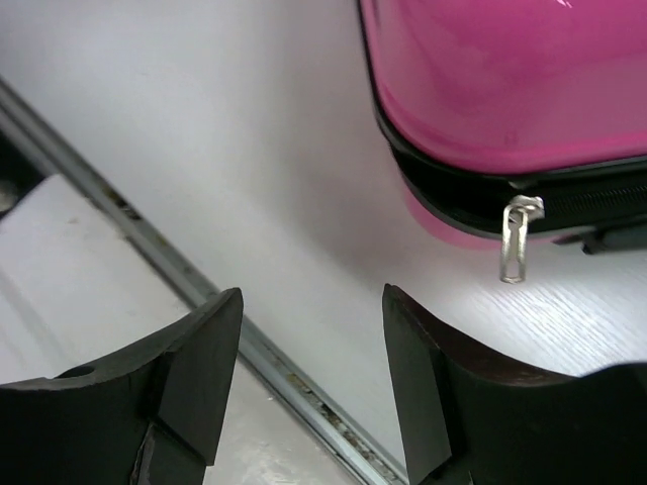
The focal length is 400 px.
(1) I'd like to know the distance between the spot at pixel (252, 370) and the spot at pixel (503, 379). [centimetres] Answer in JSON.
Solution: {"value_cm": 25.0}
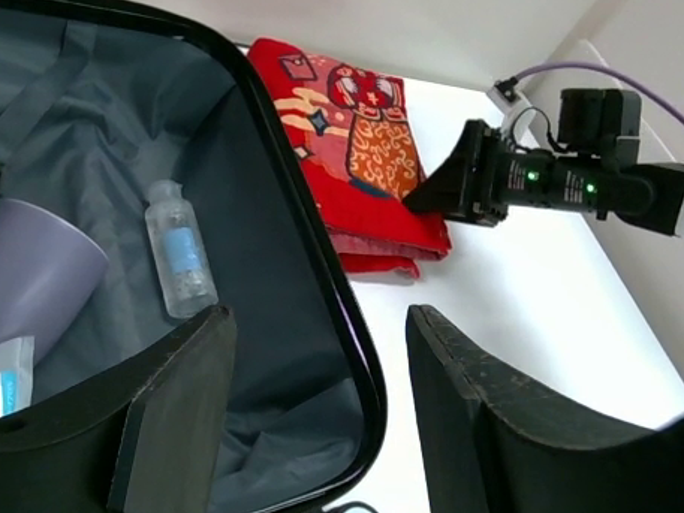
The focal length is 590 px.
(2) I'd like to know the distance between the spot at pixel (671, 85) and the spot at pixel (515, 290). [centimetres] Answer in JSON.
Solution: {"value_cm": 40.8}
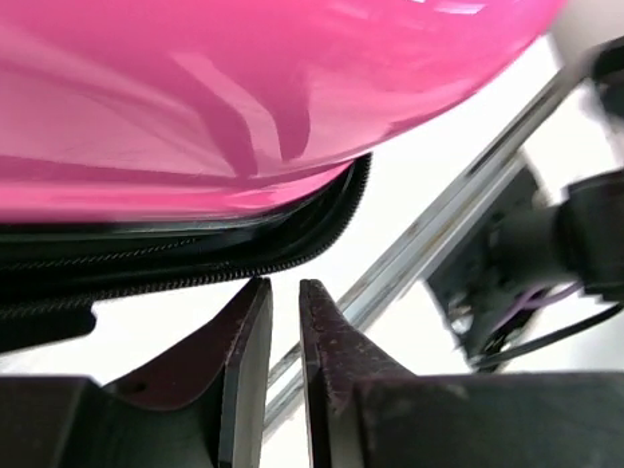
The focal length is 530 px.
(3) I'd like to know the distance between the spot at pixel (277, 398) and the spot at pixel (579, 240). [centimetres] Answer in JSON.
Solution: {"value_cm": 23.0}
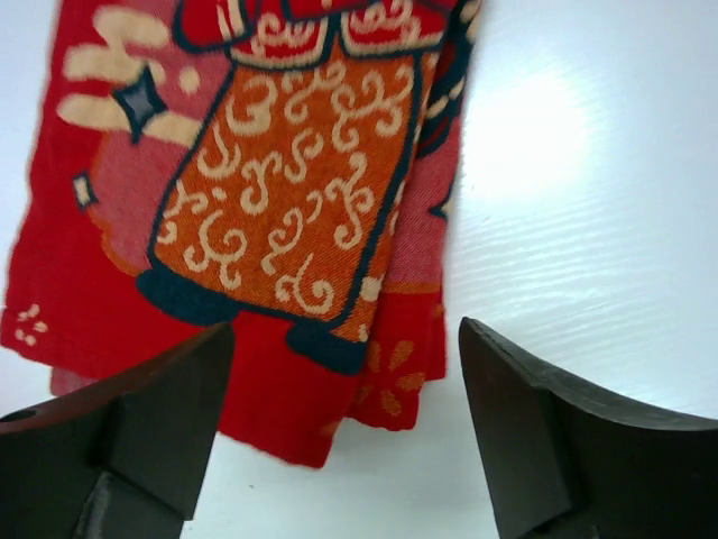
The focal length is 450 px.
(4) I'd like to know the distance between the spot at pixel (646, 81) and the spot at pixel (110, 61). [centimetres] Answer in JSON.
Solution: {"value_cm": 26.9}
